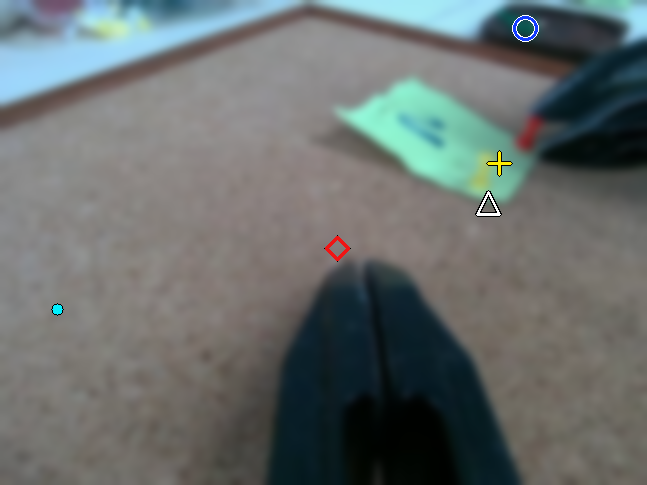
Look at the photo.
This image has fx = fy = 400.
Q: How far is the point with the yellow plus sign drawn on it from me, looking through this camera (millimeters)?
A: 155
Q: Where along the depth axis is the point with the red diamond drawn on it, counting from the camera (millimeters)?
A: 123
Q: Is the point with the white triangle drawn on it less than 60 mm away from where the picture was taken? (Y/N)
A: N
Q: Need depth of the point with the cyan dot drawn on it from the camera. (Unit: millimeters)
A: 107
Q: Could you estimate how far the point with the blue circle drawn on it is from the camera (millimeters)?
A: 271
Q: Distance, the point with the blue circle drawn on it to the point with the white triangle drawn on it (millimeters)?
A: 205
